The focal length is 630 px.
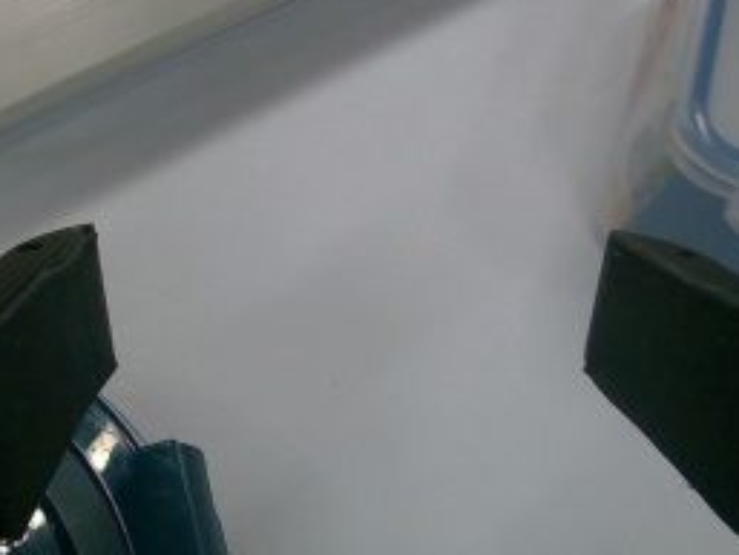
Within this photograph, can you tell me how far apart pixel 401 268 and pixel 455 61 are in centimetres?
10.8

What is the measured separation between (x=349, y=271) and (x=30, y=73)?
144 millimetres

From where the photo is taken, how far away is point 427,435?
201 mm

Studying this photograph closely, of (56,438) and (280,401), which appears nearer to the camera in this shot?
(56,438)

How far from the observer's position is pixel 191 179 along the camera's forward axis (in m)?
0.231

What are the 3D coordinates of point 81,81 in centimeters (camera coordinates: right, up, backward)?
(-11.2, 7.6, -23.3)

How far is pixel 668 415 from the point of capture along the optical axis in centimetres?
9.3

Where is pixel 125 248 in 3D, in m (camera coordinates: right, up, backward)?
(-0.087, 0.010, -0.214)

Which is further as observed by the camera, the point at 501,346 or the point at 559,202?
the point at 559,202

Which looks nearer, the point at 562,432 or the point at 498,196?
the point at 562,432

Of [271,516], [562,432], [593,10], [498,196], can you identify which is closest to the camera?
[271,516]

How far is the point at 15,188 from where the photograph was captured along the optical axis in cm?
21.7

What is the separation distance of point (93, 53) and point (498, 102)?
16.7cm

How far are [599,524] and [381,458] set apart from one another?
69mm

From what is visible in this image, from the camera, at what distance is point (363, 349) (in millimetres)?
211

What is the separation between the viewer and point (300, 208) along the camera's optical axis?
232 millimetres

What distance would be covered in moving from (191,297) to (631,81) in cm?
21.5

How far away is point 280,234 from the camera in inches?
8.90

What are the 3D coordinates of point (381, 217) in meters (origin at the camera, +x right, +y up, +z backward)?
(0.004, 0.023, -0.236)

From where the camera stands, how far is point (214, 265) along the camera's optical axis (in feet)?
0.710

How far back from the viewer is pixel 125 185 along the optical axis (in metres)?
0.225

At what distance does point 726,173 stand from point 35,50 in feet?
0.788

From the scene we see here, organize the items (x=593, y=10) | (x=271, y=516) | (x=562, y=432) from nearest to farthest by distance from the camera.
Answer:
(x=271, y=516)
(x=562, y=432)
(x=593, y=10)
